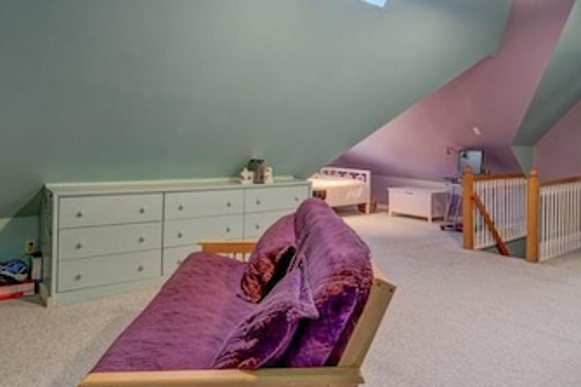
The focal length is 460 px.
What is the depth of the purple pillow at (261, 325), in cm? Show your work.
Opposite edges: (302, 270), (215, 368)
Physical span ≈ 36.9 cm
Span in pixels = √((302 - 215)² + (368 - 270)²) = 131 px
Distance from the camera = focal length × physical span / span in pixels = 460 × 36.9 / 131 = 129.6 cm
